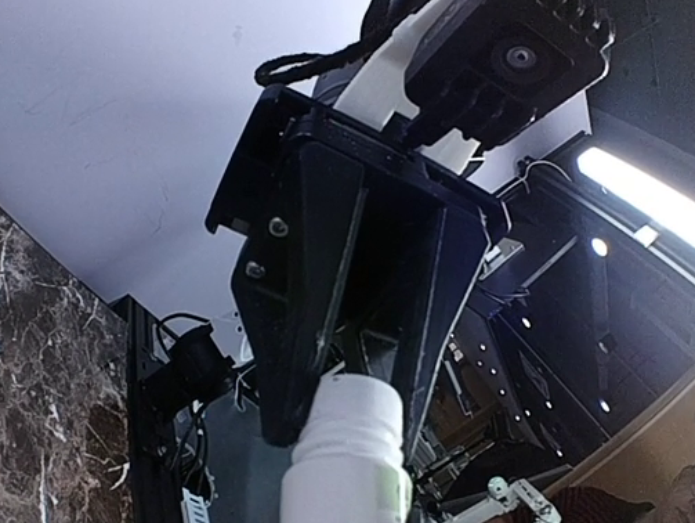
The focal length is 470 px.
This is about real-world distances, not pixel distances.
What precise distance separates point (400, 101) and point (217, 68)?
54.1cm

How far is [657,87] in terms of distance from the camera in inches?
92.50

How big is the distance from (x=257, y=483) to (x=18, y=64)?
0.73 metres

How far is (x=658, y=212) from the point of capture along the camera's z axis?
611mm

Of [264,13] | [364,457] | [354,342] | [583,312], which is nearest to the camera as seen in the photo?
[364,457]

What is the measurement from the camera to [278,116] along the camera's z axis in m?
0.15

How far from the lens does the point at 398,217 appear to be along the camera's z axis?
0.15 metres

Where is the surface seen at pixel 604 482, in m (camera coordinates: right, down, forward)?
(1.418, 1.178, 2.135)

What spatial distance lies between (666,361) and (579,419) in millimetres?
1982

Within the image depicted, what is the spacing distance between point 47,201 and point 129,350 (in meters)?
0.26

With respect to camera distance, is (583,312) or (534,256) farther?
(583,312)

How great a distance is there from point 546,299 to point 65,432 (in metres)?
5.12

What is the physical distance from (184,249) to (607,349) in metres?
4.55

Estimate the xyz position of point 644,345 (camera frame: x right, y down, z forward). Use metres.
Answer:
(2.665, 0.707, 3.631)

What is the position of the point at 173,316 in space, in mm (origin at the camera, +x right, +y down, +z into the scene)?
(-303, 93, 784)

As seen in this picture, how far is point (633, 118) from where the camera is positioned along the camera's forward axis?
8.701ft

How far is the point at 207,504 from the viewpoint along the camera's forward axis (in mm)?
542

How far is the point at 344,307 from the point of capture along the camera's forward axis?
17.5cm

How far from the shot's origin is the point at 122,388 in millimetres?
552

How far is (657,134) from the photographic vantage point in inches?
97.46

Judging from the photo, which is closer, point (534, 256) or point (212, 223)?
point (212, 223)

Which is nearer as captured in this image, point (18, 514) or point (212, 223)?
point (212, 223)

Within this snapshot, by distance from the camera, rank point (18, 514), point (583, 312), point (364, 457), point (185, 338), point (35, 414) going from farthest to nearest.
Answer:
point (583, 312) → point (185, 338) → point (35, 414) → point (18, 514) → point (364, 457)
